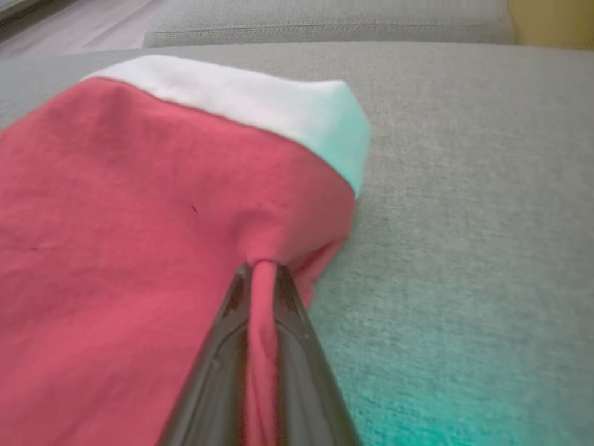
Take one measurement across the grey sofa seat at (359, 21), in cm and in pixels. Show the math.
Physical size ≈ 50.6 cm
Endpoints: (151, 23), (509, 20)
Size in pixels = √((509 − 151)² + (23 − 20)²) = 358 px
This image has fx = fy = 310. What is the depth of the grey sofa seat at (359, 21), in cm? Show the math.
Depth = focal length × physical size ÷ size in pixels = 310 × 50.6 ÷ 358 = 43.8 cm
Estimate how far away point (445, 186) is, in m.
0.121
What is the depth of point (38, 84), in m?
0.253
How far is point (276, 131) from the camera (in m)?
0.089
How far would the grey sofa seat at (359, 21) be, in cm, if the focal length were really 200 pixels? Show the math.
Depth = focal length × physical size ÷ size in pixels = 200 × 50.6 ÷ 358 = 28.3 cm
